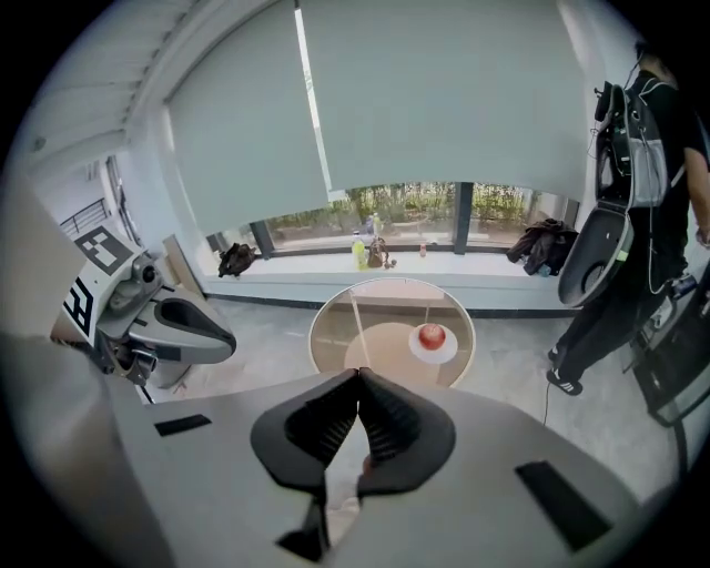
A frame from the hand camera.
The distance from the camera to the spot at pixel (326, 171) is 99.6 cm.
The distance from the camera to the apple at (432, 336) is 48.3 cm.
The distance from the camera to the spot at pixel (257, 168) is 105.9 cm.
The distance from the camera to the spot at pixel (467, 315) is 60.8 cm.
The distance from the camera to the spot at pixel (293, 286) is 141.0 cm.
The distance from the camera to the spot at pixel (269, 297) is 160.5 cm.
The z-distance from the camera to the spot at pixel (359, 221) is 133.3 cm.
